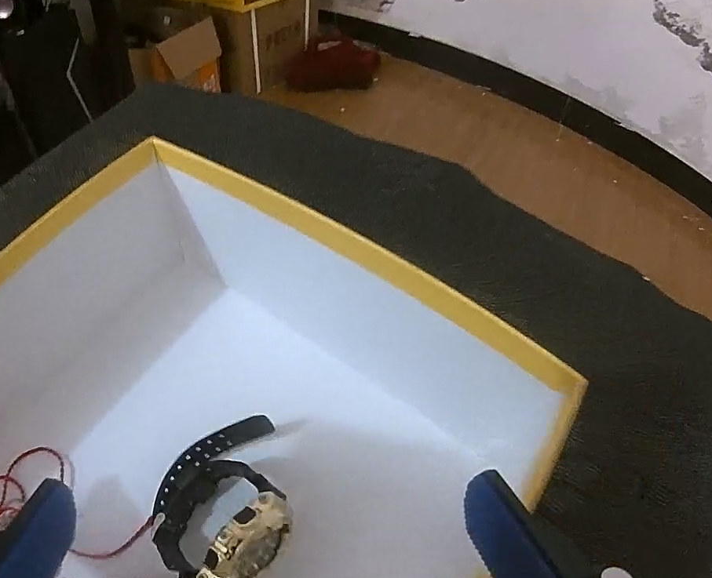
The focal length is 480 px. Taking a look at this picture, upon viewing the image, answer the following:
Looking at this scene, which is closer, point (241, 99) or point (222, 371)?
point (222, 371)

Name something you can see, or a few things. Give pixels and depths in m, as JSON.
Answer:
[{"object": "dark textured cloth", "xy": [663, 383], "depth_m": 0.311}]

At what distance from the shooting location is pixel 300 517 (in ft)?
0.75

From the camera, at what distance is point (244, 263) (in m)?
0.27

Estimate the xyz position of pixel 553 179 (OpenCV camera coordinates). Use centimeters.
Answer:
(54.1, -30.4, 120.9)

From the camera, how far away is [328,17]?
1.48m

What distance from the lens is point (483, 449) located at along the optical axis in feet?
0.83

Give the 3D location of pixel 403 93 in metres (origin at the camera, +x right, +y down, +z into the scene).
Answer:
(0.158, -0.582, 1.355)

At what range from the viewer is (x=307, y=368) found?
0.28 m

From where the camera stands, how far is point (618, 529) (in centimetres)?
24.3

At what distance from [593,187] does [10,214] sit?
132.6 centimetres

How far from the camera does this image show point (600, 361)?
31.4cm

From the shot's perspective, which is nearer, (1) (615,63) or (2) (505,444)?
(2) (505,444)

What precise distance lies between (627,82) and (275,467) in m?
1.45

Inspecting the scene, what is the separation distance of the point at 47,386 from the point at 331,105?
3.851ft

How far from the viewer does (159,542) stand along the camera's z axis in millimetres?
192

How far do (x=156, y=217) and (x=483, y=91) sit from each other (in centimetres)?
141.6

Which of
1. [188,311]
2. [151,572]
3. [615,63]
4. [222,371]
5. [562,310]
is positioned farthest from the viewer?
[615,63]
